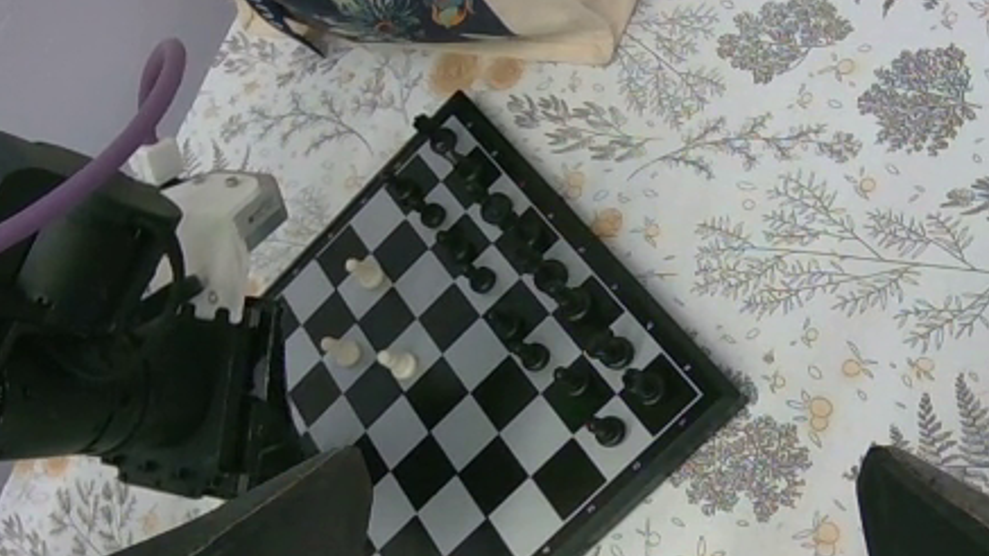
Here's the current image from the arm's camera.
To centre the cream-white pawn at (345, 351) in the photo, should the camera be panned right or left?
Answer: left
Which side of the image centre is crowded by the cream-white pawn, left or right?
Answer: left
